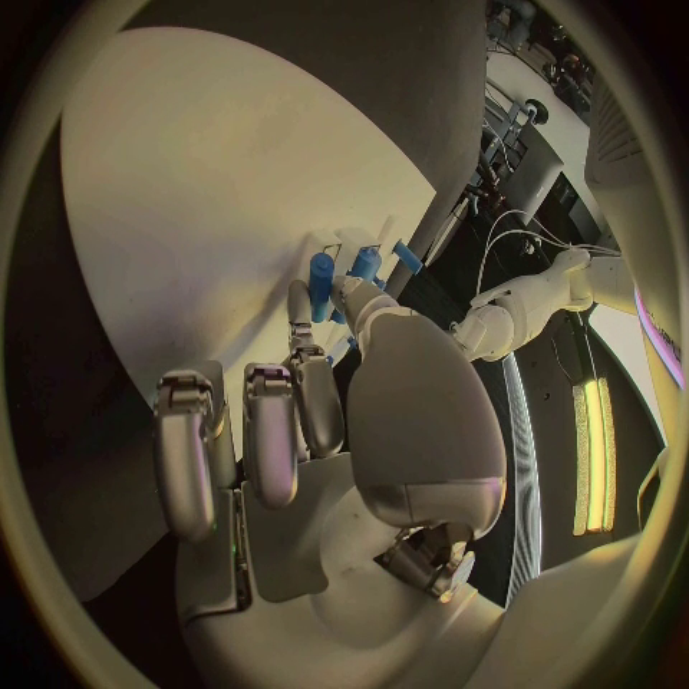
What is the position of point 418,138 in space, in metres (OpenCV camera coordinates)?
(0.070, -0.145, 0.126)

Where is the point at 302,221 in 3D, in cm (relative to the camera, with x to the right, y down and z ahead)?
(-2.0, -5.4, 9.7)

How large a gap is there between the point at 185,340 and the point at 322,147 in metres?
0.101

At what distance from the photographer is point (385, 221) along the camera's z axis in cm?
18.0

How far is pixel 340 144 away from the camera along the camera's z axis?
0.262ft

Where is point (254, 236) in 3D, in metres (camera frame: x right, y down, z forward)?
(-0.039, -0.040, 0.079)

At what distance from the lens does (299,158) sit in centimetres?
7.0

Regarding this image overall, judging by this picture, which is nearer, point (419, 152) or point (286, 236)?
point (286, 236)

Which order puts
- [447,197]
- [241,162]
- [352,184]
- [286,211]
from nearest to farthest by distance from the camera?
1. [241,162]
2. [286,211]
3. [352,184]
4. [447,197]

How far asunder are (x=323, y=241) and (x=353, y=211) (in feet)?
0.131

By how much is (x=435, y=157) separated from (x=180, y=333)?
282 millimetres

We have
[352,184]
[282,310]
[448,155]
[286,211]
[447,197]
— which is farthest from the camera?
[447,197]

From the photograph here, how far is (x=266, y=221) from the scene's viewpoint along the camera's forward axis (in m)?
0.079

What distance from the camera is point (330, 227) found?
12.0cm

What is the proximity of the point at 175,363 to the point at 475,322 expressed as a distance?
391 mm

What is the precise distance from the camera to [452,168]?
10.35 inches

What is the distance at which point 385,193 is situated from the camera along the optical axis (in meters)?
0.145

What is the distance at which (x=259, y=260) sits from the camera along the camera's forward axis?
0.091 metres

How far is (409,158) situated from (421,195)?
0.305 ft

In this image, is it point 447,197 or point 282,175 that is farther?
point 447,197

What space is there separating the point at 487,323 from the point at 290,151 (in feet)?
1.195

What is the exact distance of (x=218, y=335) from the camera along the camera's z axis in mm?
97

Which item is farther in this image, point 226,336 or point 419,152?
point 419,152
